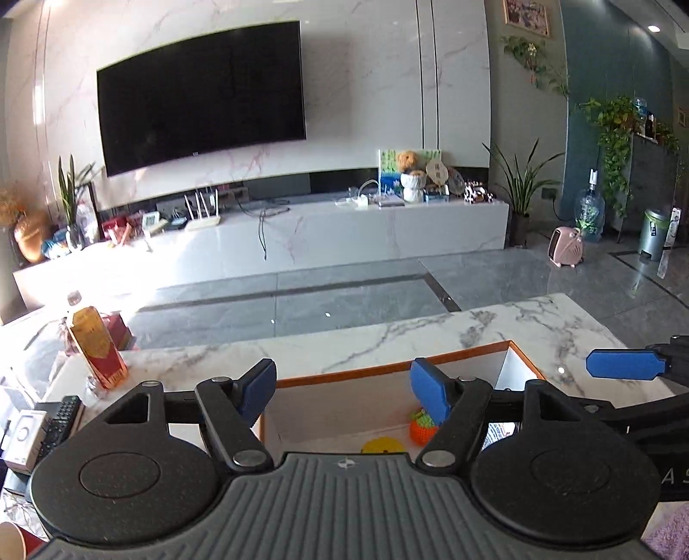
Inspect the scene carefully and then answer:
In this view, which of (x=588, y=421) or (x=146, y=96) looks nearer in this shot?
(x=588, y=421)

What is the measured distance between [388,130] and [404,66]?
42.2 cm

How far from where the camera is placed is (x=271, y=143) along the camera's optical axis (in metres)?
1.558

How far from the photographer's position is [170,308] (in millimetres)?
1490

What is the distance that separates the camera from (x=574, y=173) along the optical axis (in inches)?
77.34

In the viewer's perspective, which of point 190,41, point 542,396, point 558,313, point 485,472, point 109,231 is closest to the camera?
point 485,472

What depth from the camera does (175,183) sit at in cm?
164.2

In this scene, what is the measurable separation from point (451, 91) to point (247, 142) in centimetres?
124.7

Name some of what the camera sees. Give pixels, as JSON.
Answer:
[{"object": "remote", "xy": [60, 420]}]

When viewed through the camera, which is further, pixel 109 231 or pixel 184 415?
pixel 109 231

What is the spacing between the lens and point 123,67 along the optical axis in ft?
3.762

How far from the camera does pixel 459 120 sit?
172.3 centimetres

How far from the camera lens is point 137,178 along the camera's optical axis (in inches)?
61.87

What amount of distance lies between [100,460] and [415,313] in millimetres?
1355

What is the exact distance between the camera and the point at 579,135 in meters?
1.808

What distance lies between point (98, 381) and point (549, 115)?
2746mm

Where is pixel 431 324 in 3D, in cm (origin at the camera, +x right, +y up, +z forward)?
(16.3, -6.8, 59.1)

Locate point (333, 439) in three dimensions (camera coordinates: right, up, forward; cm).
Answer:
(-1.5, -19.1, 37.6)
